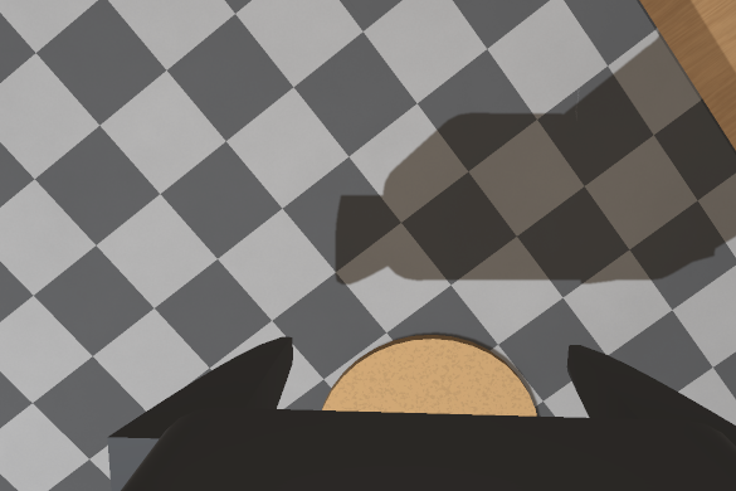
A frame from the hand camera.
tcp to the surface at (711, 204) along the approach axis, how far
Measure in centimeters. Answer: 5.0 cm
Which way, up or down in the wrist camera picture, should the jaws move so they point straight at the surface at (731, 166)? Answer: up
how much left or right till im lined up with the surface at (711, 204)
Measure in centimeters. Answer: right: 12.1 cm
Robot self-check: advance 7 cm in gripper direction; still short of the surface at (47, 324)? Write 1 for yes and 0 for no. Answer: 0
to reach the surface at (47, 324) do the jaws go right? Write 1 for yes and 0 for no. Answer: 0
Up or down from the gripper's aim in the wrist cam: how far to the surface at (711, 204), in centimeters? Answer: up: 4.2 cm
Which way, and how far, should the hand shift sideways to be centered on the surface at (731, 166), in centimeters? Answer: right: 12.8 cm
